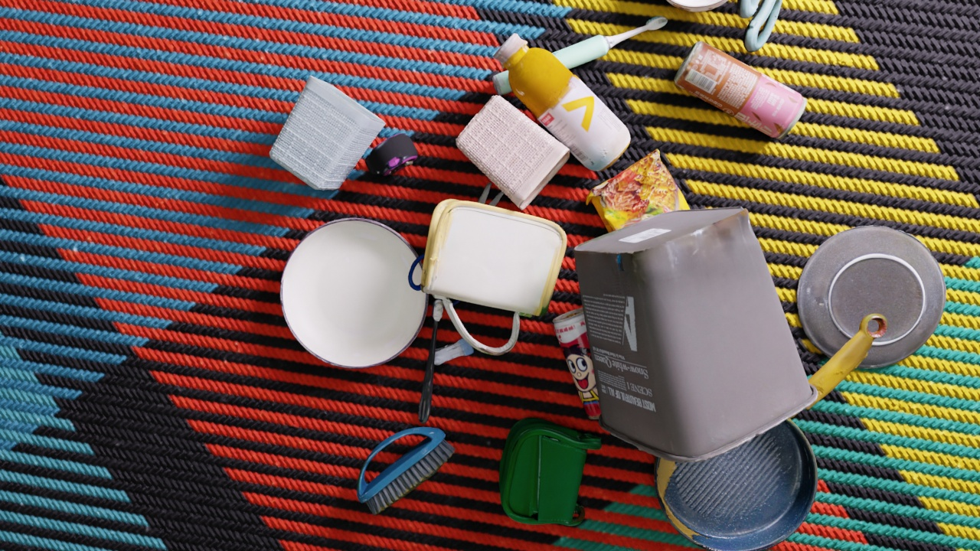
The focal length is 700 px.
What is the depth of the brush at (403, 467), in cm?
91.4
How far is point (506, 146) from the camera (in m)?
0.81
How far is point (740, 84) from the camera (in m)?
0.81
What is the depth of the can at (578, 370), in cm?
88.4
